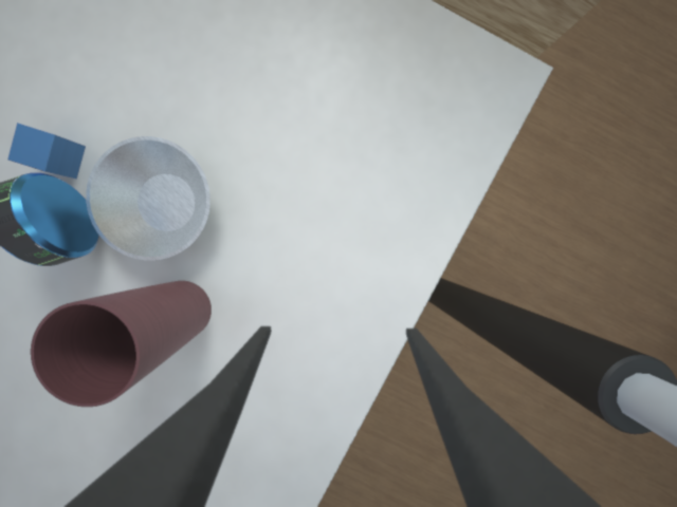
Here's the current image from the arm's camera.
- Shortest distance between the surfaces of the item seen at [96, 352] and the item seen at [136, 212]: 2.4 centimetres
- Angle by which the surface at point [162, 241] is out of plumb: 41 degrees
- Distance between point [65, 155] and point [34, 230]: 9.9 centimetres
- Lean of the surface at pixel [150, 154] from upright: 40 degrees
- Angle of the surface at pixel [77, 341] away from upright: 1 degree
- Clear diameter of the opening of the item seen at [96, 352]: 7.0 centimetres
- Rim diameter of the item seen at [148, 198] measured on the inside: 11.4 centimetres
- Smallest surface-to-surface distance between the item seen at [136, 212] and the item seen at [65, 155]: 4.2 centimetres
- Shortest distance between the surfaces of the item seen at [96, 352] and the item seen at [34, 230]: 6.5 centimetres
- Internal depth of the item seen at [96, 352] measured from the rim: 12.7 centimetres
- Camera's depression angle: 87 degrees
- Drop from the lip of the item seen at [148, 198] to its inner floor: 3.2 centimetres
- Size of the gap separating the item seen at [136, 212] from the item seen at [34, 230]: 1.7 centimetres
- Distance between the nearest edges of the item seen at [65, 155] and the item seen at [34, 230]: 0.5 centimetres
